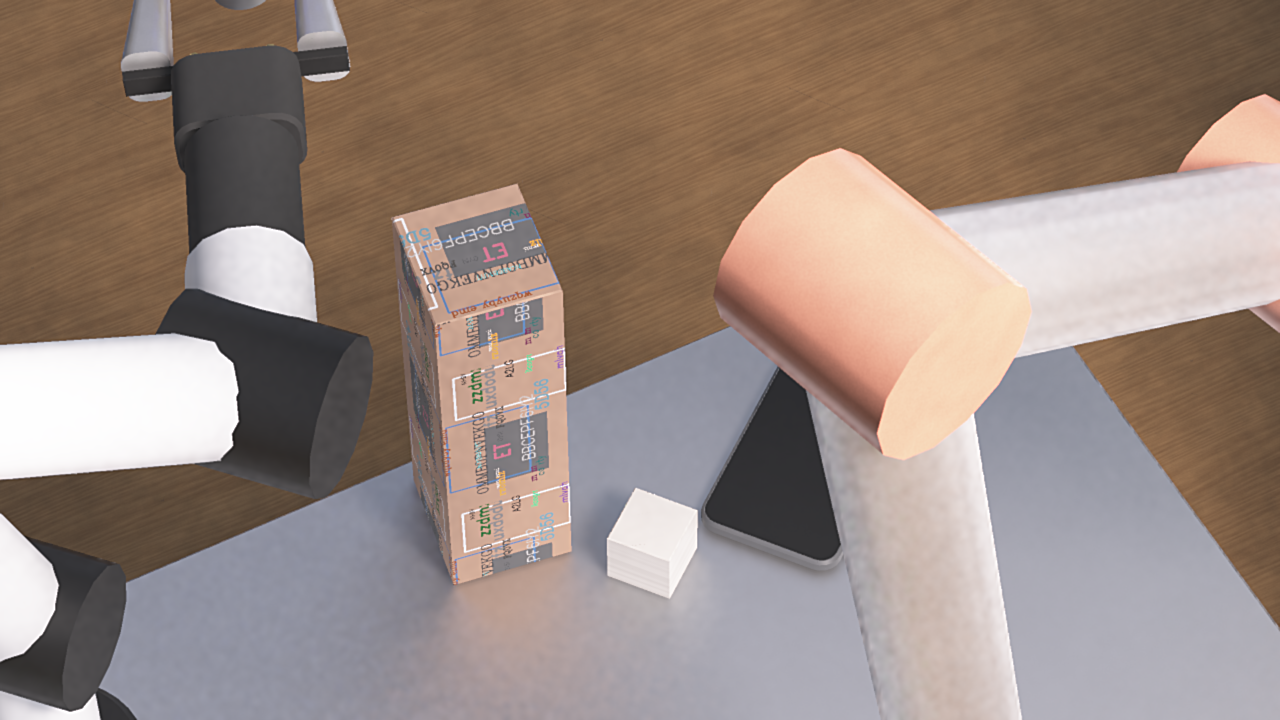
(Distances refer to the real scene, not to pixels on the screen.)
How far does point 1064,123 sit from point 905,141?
0.122m

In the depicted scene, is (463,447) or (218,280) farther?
(463,447)

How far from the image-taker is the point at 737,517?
7.243ft

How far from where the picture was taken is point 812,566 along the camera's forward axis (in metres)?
2.194

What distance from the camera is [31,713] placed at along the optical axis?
2.009m

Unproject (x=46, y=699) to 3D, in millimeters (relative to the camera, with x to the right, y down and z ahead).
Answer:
(-273, 156, 1972)

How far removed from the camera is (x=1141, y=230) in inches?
59.54

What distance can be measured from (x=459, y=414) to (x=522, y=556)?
0.139 metres

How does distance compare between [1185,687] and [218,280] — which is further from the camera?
[1185,687]

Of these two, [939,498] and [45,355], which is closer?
[939,498]

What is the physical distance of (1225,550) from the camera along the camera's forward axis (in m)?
3.012

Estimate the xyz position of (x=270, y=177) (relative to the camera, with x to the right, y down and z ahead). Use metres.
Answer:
(-0.159, -0.079, 1.852)

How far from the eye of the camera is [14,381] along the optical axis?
5.632ft

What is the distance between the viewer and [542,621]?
7.152 feet

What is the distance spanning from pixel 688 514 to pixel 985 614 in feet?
1.985

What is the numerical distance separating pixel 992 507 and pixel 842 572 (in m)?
0.088

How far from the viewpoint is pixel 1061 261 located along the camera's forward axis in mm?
1462
